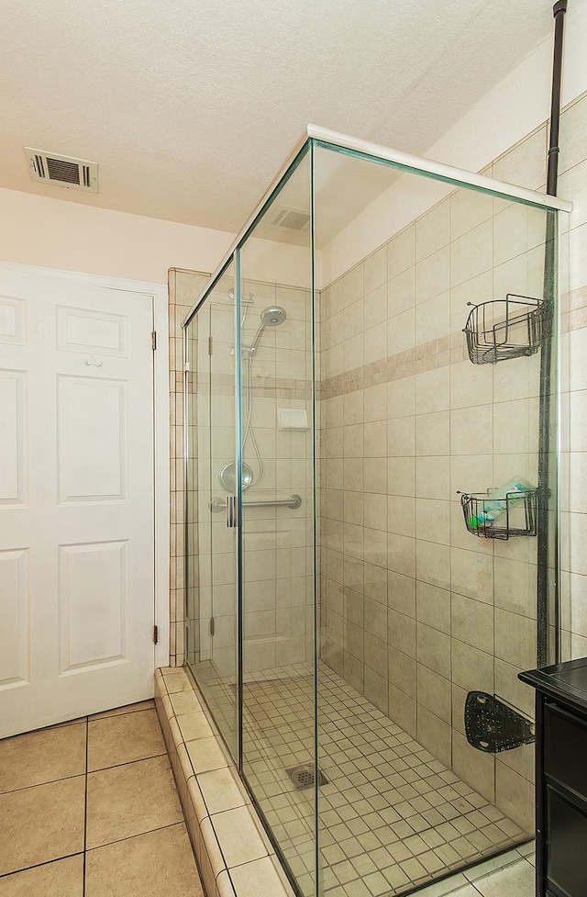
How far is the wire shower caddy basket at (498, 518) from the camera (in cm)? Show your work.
Edges: (463, 518), (536, 514)
True size ≈ 19.4 cm
Size in pixels = √((536 - 463)² + (518 - 514)²) = 73 px
Focal length ≈ 510 px
Depth = focal length · true size / size in pixels = 510 · 19.4 / 73 = 135.5 cm
